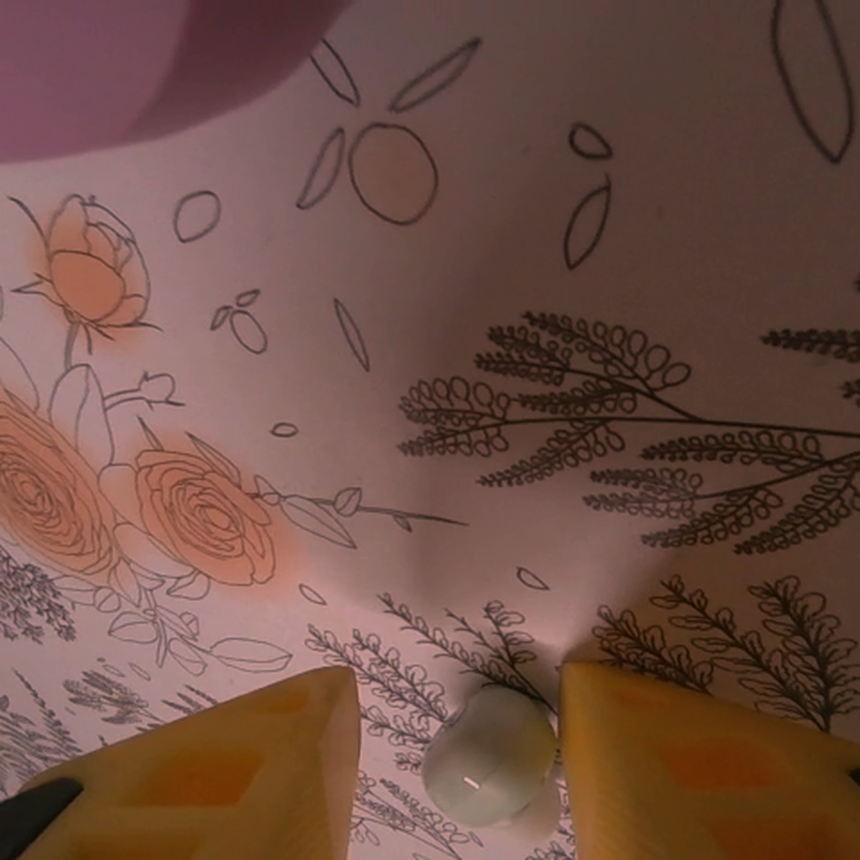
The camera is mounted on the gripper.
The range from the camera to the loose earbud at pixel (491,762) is 9 centimeters.
